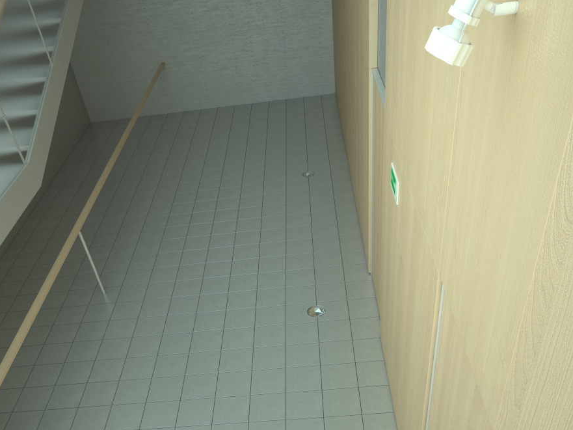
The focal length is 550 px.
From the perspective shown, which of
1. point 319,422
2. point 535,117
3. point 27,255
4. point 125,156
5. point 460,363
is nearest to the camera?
point 535,117

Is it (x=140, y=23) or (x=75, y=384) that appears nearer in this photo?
(x=75, y=384)

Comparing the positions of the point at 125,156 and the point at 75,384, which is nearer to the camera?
the point at 75,384

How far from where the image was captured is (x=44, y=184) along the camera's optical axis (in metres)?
9.12

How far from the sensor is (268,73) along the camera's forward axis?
11.2m

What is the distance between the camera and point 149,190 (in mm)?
8697

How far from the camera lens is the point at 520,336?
1.51m

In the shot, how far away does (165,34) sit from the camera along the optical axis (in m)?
10.9

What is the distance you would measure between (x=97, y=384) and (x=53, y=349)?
858 mm

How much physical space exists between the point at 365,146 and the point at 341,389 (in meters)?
2.42

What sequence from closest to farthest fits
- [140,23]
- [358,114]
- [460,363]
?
[460,363] < [358,114] < [140,23]

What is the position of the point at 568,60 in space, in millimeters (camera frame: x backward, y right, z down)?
(-1296, 580, -300)

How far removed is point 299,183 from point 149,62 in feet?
14.6

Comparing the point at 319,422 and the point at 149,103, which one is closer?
the point at 319,422

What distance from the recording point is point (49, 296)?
6.48 meters

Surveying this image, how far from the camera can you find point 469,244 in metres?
2.04

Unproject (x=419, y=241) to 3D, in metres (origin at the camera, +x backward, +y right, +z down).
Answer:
(-3.05, 0.71, 0.14)

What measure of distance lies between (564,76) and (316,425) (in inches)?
143

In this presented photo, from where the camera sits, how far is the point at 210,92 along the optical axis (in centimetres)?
1138

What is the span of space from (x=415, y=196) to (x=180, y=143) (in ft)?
24.7

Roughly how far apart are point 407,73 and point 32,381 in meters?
4.32

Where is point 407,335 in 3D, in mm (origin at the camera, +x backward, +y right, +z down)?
(-3540, 788, 758)

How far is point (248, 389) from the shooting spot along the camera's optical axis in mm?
4789
